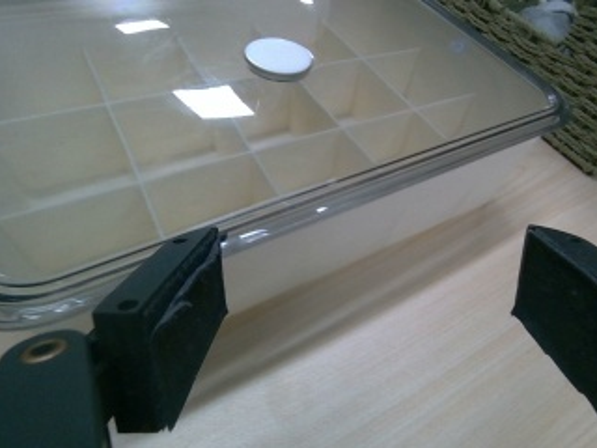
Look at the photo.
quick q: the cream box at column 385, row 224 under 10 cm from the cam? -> Nope.
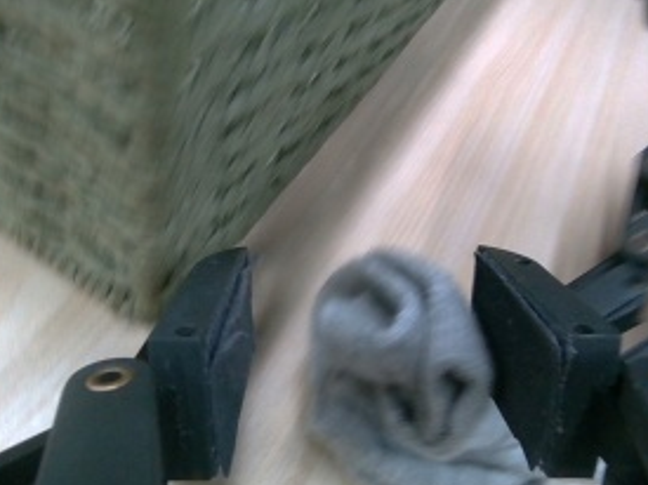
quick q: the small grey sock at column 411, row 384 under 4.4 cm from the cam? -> Nope.
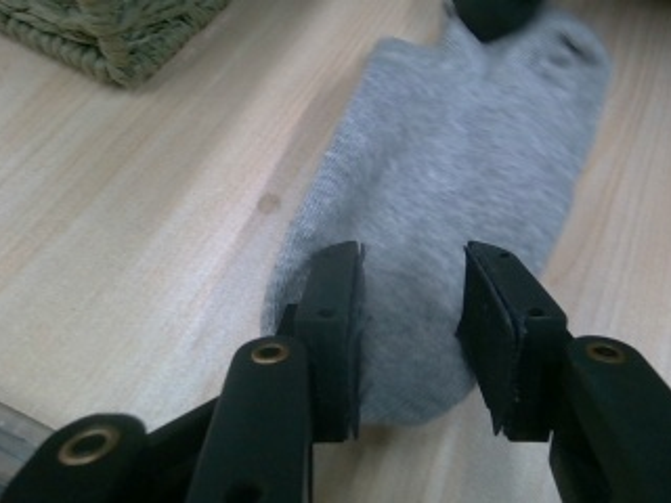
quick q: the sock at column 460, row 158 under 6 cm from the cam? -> Nope.
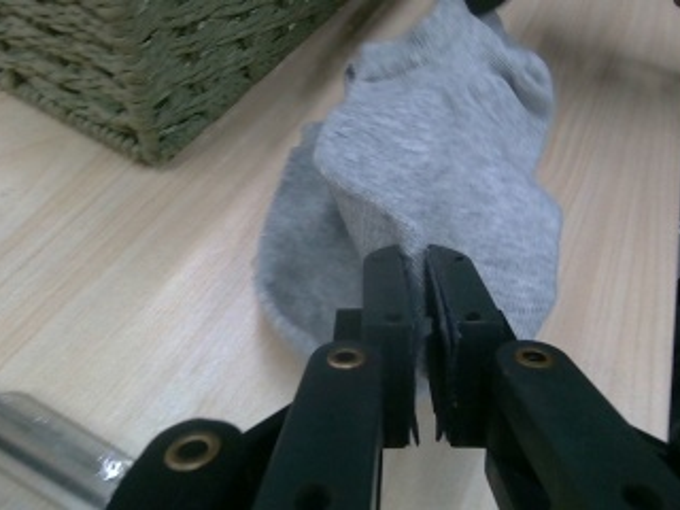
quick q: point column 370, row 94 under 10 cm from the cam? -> Nope.
